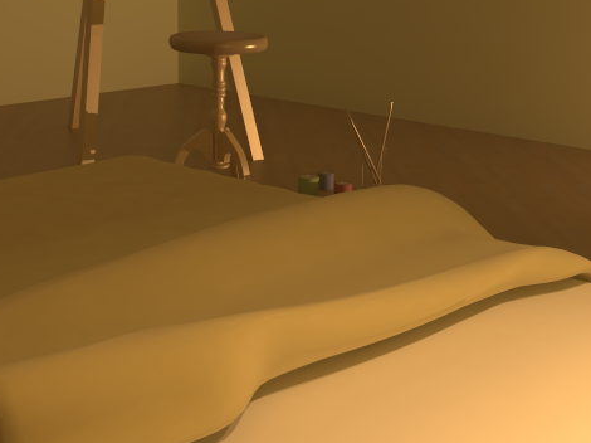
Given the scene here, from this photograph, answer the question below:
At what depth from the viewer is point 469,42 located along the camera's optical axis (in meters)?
5.18

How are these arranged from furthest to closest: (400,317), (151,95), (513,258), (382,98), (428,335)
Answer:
(151,95) > (382,98) > (513,258) > (428,335) > (400,317)

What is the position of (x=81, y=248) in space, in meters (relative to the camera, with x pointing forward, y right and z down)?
(1.84, -0.35, 0.04)

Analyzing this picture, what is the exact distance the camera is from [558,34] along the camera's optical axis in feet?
16.0

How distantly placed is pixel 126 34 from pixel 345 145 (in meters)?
1.91

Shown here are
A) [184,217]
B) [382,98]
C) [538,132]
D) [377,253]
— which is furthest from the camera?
[382,98]

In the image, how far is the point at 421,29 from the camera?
5.35 meters

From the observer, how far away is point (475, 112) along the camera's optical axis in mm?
5235

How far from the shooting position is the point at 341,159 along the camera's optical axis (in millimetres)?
4579

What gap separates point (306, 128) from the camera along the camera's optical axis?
17.1 feet

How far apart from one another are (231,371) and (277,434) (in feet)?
0.33

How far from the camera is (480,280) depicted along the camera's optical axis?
163cm

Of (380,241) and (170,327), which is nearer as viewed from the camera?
(170,327)

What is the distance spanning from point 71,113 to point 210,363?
4034 millimetres

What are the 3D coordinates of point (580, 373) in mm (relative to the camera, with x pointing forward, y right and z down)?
(1473, 376, 200)

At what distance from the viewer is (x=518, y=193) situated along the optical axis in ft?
13.4

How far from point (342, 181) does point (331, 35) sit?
1974 millimetres

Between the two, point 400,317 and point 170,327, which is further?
point 400,317

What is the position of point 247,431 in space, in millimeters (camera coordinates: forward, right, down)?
(1291, -56, 241)

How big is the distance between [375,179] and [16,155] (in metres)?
1.51

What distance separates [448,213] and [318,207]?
309mm

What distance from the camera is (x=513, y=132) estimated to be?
5.12 m

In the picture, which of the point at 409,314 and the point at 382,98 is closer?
the point at 409,314
